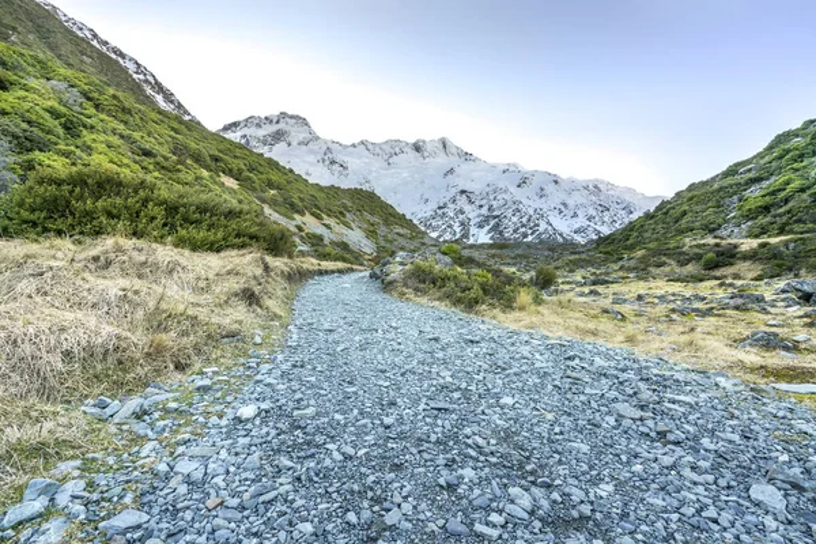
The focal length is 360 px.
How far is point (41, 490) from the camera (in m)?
2.709
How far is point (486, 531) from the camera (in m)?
2.762
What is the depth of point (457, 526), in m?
2.781
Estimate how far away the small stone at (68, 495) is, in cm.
274.8
